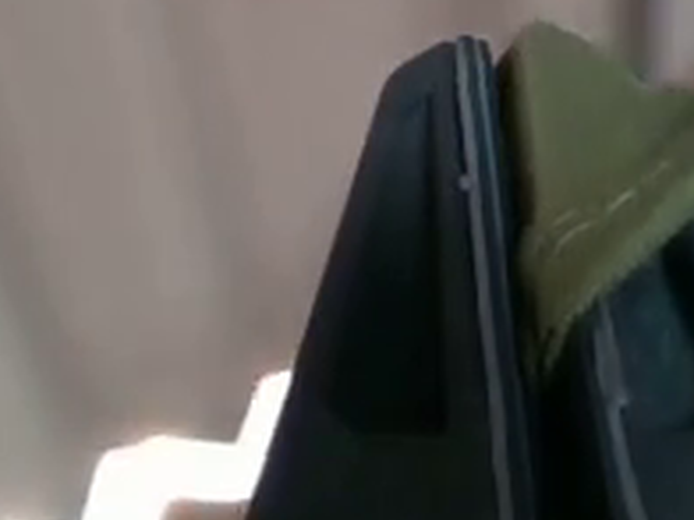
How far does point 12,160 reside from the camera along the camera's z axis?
90.3 cm

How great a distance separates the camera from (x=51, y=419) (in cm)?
107.4

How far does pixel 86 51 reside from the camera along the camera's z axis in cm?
87.7

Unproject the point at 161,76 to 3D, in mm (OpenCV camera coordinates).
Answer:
(-149, -149, 925)

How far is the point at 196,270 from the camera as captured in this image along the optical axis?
1070 mm

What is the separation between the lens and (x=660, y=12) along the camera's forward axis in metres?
1.18

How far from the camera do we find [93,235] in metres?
0.98

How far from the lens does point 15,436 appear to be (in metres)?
1.07

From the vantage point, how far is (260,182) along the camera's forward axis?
105.0 cm

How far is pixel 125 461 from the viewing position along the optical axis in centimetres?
116.1

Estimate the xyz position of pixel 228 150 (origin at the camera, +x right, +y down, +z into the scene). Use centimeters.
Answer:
(-10.2, -9.7, 100.7)
